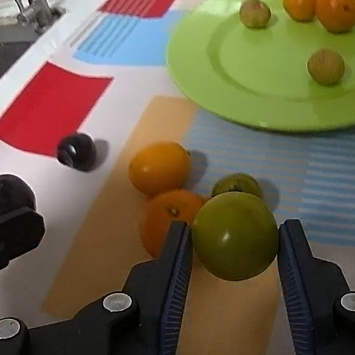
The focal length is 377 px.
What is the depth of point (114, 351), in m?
0.06
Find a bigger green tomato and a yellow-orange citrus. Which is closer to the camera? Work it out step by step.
Bigger green tomato: pixel (234, 243), depth ≈ 10.3 cm
Yellow-orange citrus: pixel (158, 166), depth ≈ 20.8 cm
Depths: 10.3 < 20.8
Closer: bigger green tomato
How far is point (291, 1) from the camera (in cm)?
32.4
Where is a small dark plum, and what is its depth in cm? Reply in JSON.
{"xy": [74, 151], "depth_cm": 23.4}
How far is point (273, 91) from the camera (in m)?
0.27
